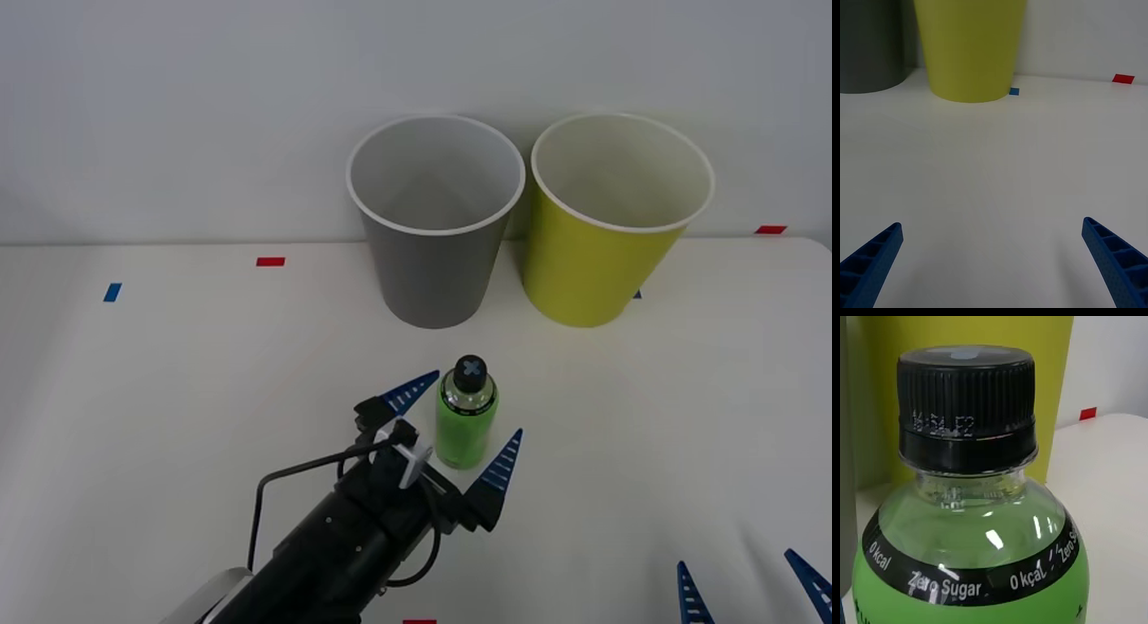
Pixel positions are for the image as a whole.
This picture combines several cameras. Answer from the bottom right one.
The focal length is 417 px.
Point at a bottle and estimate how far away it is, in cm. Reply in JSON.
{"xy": [971, 621], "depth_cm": 8.5}
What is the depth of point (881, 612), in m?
0.091
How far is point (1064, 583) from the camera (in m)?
0.093
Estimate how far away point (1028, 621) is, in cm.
8.8
